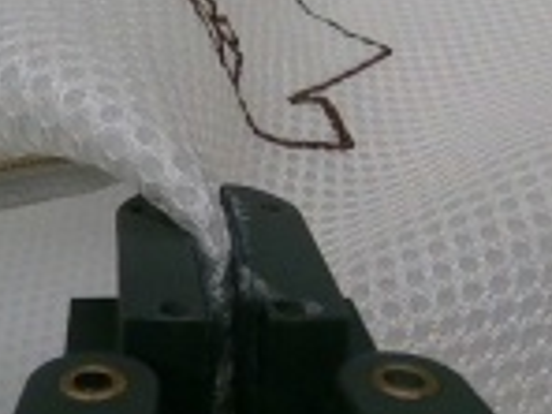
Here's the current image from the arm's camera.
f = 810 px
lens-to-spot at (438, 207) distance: 5.7 inches.
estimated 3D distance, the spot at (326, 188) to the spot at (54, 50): 3.3 inches.
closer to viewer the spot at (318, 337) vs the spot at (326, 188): The spot at (318, 337).
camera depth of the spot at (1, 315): 5.3 inches.
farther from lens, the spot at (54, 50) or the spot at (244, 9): The spot at (244, 9).
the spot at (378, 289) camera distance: 5.1 inches.
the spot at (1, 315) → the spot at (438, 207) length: 3.1 inches.
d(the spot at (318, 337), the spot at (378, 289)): 2.0 inches.
